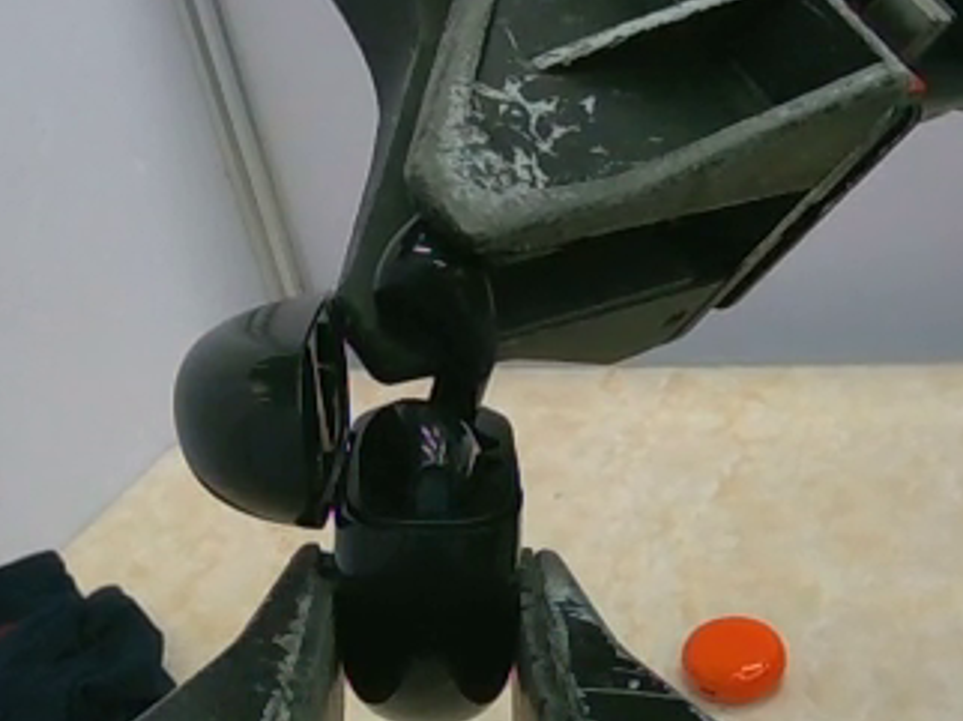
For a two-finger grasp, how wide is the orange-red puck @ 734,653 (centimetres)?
4.7 centimetres.
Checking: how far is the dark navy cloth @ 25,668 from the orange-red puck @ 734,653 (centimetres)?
35.8 centimetres.
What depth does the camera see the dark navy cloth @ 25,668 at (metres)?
0.604 metres.
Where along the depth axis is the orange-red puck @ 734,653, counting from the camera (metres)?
0.556 metres.
